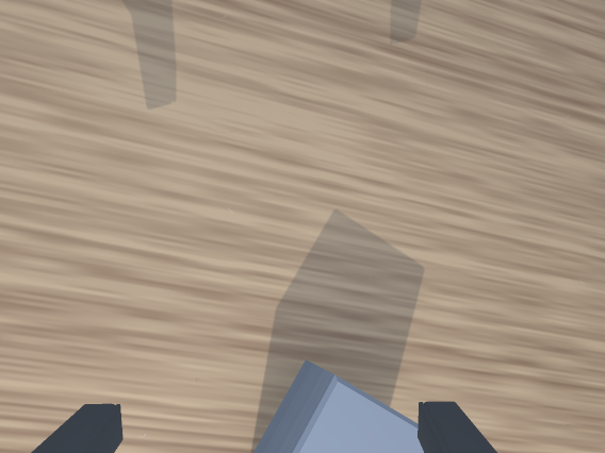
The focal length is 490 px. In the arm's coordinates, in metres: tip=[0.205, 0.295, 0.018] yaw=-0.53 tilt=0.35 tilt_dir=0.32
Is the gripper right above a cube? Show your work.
Cube: at (337, 449)
Where the gripper would land: (236, 372)
Error right in the image ≈ 0.028 m
Error up in the image ≈ -0.018 m
Image right, in the arm's axes = (cos(yaw), sin(yaw)) = (cos(-0.53), sin(-0.53)) = (0.863, -0.506)
Image up, in the arm's axes = (-sin(yaw), cos(yaw)) = (0.506, 0.863)
Move = error right * image right + error up * image up = 0.028 * (0.863, -0.506) + (-0.018) * (0.506, 0.863) = (0.015, -0.030) m
Target = tip + move = (0.205, 0.295) + (0.015, -0.030) = (0.220, 0.265) m
Distance to move = sqrt(0.015^2 + (-0.030)^2) = 0.034 m
Lined up (within 0.02 m)? 0.034 >= 0.02, so no
